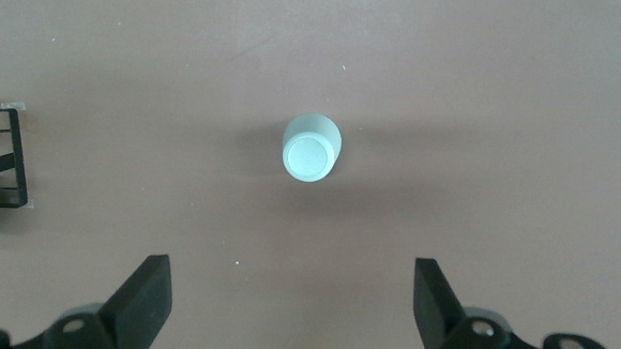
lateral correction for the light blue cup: 0.002 meters right.
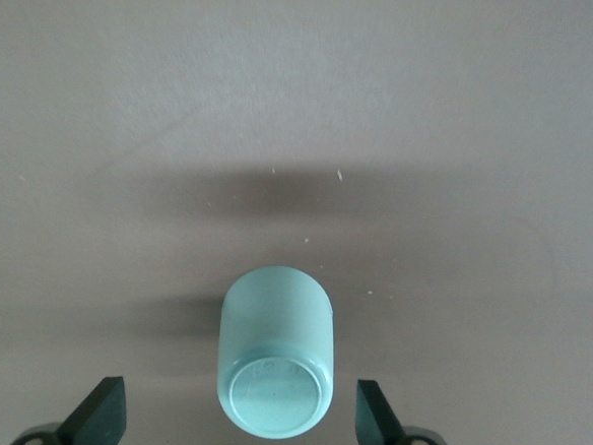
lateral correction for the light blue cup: 0.013 meters right.
